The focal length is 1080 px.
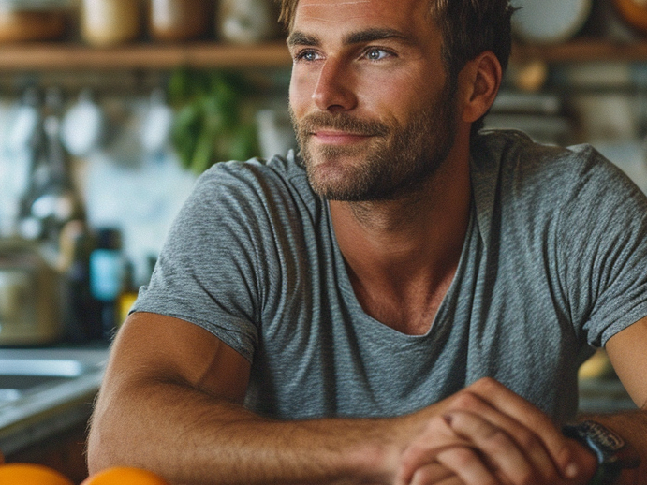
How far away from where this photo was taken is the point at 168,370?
1.24 meters

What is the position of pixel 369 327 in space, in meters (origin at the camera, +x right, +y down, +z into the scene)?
(0.06, 0.11, 1.41)

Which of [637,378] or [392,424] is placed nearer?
[392,424]

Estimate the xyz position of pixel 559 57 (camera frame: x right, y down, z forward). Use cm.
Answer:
(59, -46, 266)

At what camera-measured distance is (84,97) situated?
9.56 feet

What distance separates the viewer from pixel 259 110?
2907mm

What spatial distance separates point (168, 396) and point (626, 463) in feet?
1.57

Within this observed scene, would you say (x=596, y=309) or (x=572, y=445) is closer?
(x=572, y=445)

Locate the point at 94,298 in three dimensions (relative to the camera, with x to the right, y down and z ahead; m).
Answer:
(-0.58, 0.14, 2.77)

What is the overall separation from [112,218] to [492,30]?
1.65 meters

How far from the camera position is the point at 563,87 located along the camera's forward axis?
282 centimetres

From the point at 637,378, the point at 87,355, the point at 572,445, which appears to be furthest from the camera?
the point at 87,355

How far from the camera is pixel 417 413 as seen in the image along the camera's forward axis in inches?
41.6

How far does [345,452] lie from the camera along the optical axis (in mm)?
1056

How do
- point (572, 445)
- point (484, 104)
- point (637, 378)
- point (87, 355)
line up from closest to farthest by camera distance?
point (572, 445) < point (637, 378) < point (484, 104) < point (87, 355)

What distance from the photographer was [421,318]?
4.74ft

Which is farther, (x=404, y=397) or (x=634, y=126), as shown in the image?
(x=634, y=126)

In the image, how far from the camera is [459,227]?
4.86ft

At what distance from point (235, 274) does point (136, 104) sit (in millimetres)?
1687

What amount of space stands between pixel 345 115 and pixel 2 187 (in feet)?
6.09

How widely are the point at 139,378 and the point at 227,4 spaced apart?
167 cm

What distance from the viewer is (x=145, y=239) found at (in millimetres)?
2944

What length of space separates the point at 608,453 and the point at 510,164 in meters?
0.59
